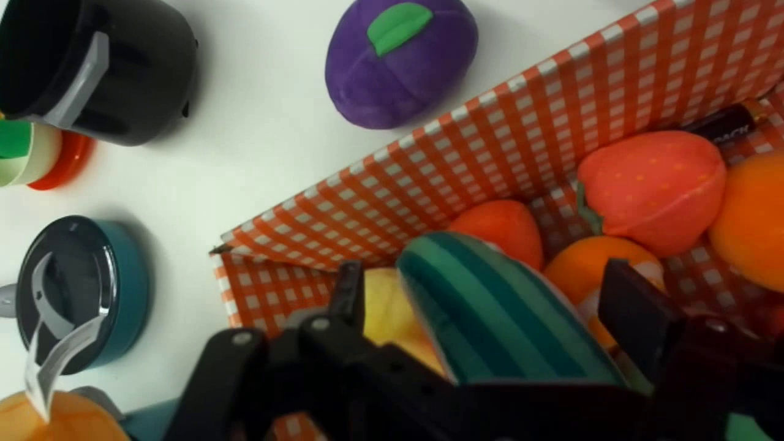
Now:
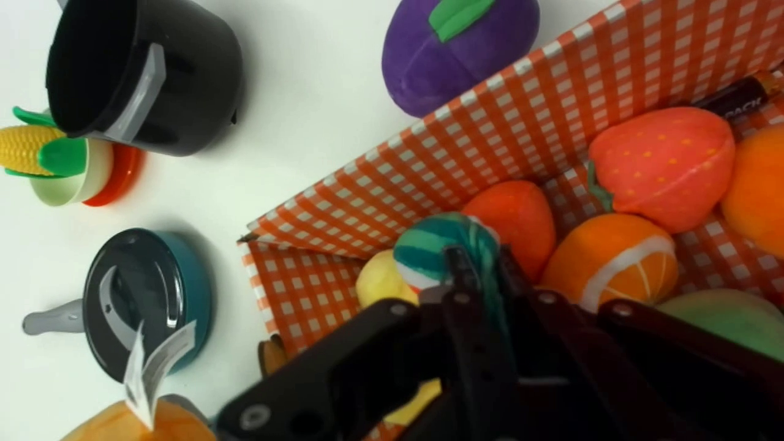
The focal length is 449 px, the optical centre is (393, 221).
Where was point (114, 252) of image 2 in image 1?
[54, 237]
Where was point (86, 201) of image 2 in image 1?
[30, 183]
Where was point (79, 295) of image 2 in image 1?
[14, 280]
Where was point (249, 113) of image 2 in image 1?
[202, 108]
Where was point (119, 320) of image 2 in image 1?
[49, 307]
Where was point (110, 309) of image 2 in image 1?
[41, 295]
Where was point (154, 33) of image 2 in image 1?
[100, 22]
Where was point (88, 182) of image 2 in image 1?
[31, 166]
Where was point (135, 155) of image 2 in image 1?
[84, 142]
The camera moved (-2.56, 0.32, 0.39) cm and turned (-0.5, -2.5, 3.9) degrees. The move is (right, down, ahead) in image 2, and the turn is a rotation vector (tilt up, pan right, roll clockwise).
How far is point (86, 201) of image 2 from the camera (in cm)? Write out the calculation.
Match in image 1: (30, 183)
Lens distortion: small
Without the rotation = (30, 183) rotated by (0.5, 2.5, -3.9) degrees = (59, 204)
Parallax in x = 59 - 86 = -27 px
Pixels from centre = 59 - 393 = -334 px
Depth = (focal length × move right - pixels from centre × move ahead) / parallax = (449 × (-2.56) - (-334) × 0.39) / (-27) = (-1149.44 - (-130.26)) / (-27) = -1019.18 / (-27) = 37.7 cm
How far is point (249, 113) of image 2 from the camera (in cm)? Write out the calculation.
Match in image 1: (202, 108)
Lens distortion: small
Without the rotation = (202, 108) rotated by (0.5, 2.5, -3.9) degrees = (217, 118)
Parallax in x = 217 - 249 = -32 px
Pixels from centre = 217 - 393 = -176 px
Depth = (focal length × move right - pixels from centre × move ahead) / parallax = (449 × (-2.56) - (-176) × 0.39) / (-32) = (-1149.44 - (-68.64)) / (-32) = -1080.8 / (-32) = 33.8 cm
